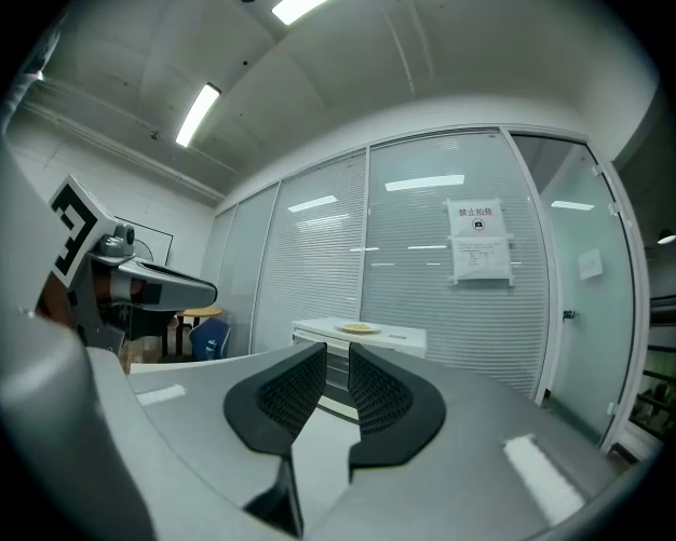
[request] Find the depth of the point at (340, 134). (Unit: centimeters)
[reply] 137.6 cm
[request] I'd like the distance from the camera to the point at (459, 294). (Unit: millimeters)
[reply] 701 mm
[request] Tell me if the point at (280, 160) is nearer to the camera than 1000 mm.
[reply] no
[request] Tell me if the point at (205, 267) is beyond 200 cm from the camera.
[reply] yes
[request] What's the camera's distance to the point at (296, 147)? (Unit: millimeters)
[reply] 1736 mm
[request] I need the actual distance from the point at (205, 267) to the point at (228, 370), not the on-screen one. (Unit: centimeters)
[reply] 341.4 cm
